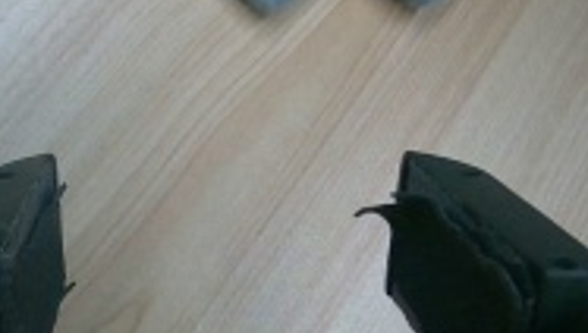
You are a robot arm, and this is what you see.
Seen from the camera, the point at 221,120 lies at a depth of 7.2 inches.
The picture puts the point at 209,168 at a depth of 7.0 inches.
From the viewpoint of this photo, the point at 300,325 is 6.8 inches away.
